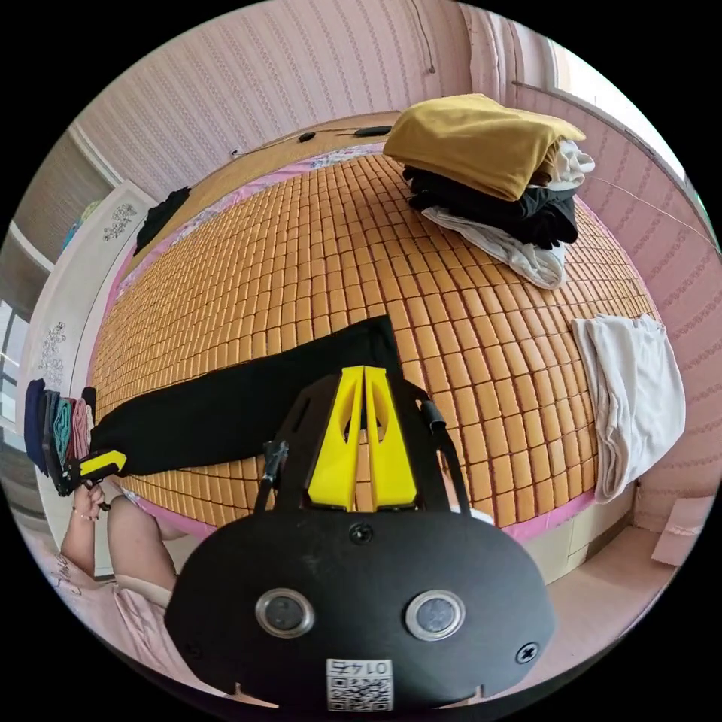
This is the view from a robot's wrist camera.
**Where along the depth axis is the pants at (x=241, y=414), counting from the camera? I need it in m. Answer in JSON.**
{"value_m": 0.252}

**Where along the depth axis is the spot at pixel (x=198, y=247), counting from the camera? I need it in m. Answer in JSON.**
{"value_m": 0.442}

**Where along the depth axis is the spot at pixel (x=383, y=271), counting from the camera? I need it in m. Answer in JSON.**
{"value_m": 0.278}

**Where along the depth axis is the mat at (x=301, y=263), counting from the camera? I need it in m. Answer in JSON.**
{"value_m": 0.318}

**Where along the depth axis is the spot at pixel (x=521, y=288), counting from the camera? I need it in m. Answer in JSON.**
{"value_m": 0.229}

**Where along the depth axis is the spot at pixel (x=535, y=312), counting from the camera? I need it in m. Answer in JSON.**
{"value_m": 0.218}

